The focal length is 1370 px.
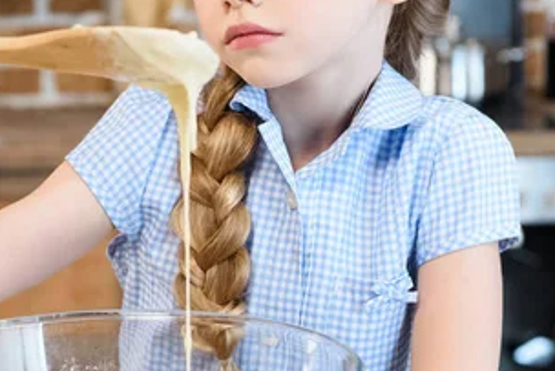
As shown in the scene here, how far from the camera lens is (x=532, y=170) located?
8.35 ft

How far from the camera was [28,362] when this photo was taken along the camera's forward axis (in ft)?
2.88

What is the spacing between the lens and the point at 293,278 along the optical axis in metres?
1.35

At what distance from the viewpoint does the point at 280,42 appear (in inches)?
47.5

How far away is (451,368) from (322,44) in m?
0.31

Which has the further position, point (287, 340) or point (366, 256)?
point (366, 256)

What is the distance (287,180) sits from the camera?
4.43 ft

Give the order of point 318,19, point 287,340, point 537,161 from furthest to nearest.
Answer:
point 537,161 > point 318,19 > point 287,340

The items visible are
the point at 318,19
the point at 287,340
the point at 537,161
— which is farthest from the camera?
the point at 537,161

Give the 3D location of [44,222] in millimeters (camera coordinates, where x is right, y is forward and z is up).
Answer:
(-240, 1402, -38)

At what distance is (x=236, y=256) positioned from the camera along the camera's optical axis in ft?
4.31

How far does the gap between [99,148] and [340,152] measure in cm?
26

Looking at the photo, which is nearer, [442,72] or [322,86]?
[322,86]

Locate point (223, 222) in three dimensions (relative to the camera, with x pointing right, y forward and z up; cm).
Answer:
(-5, 131, -4)

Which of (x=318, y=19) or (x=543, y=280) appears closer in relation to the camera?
(x=318, y=19)

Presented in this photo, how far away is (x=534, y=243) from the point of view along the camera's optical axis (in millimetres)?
2621

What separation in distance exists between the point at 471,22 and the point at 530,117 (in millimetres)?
368

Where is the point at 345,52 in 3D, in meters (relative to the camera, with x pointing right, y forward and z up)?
(0.07, 1.35, 0.13)

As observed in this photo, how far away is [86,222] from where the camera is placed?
143cm

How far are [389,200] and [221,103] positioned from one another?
0.19 metres

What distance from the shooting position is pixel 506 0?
3017 millimetres

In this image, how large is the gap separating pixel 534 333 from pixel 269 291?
4.64 feet

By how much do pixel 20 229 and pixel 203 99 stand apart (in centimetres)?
23
